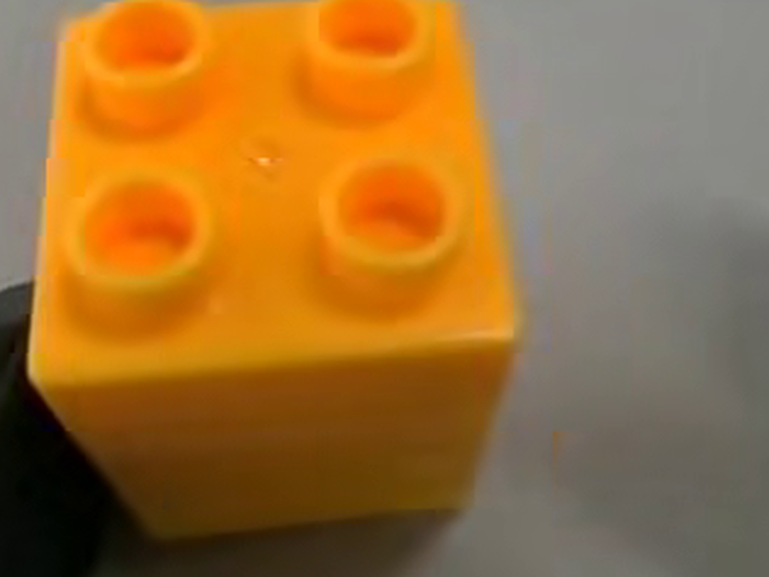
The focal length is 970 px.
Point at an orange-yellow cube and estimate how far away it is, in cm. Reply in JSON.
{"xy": [276, 332], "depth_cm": 6.2}
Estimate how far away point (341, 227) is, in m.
0.064
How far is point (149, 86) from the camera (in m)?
0.070
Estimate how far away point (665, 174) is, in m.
0.108
